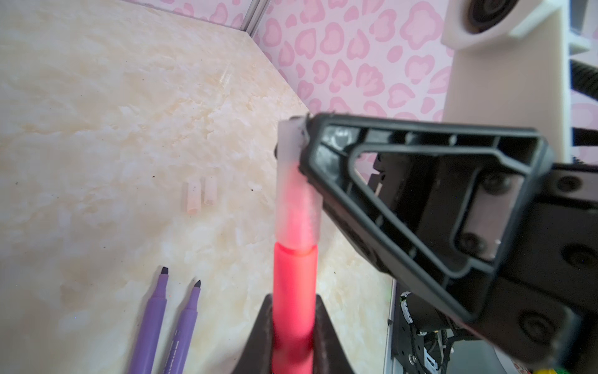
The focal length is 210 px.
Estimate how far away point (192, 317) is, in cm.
19.1
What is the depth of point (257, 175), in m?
0.35
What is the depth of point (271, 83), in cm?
56.6
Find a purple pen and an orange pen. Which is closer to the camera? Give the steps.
Purple pen: at (142, 361), depth ~ 15.9 cm
Orange pen: at (297, 331), depth ~ 6.6 cm
Comparison: 6.6 < 15.9
Closer to the camera: orange pen
